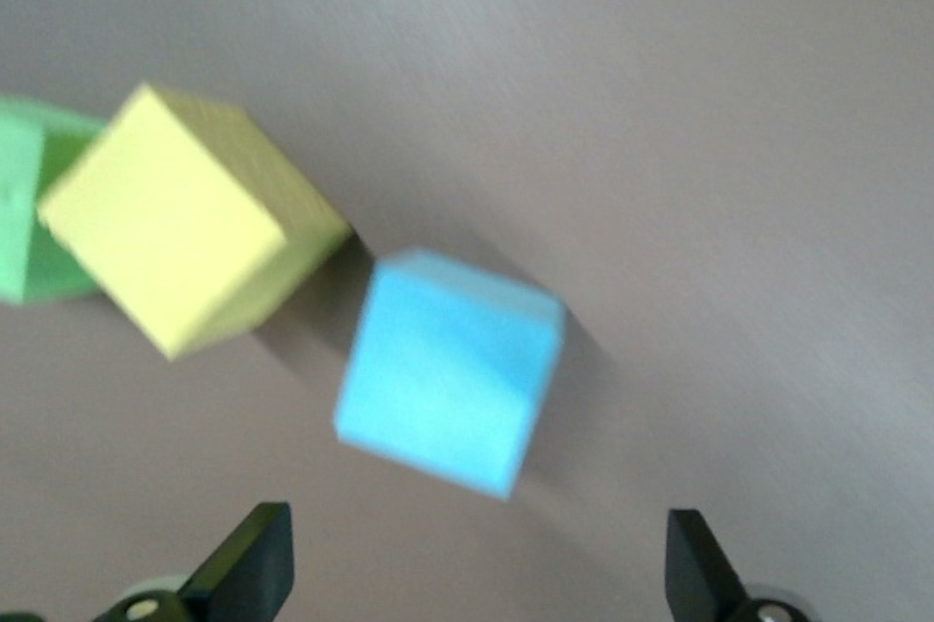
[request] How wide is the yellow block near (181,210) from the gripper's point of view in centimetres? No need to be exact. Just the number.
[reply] 9
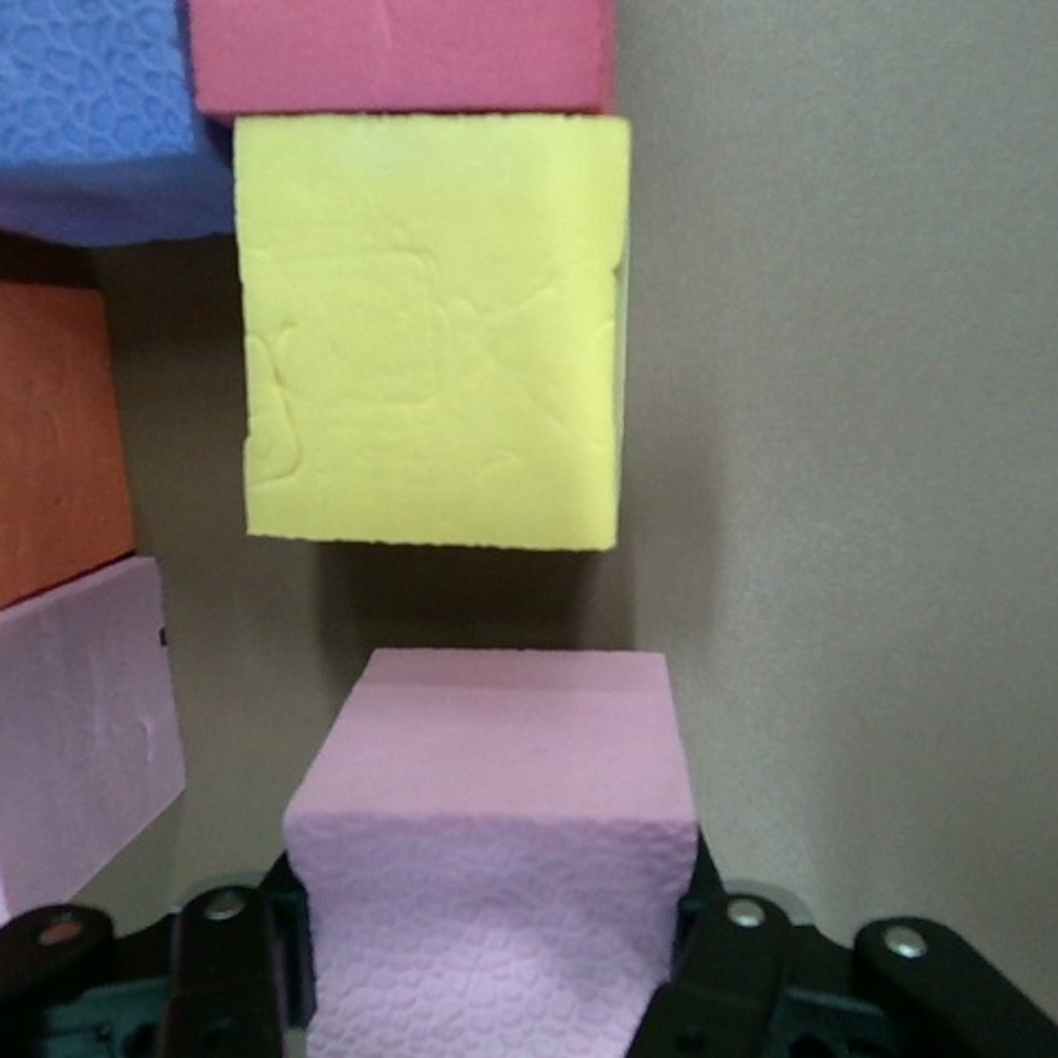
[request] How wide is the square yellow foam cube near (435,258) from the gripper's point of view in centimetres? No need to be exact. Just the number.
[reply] 6
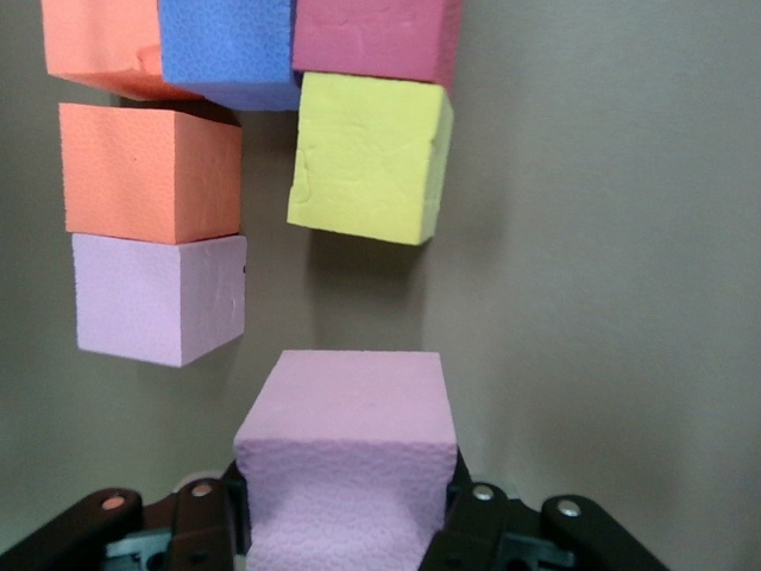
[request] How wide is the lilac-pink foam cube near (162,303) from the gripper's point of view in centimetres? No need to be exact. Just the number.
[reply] 6
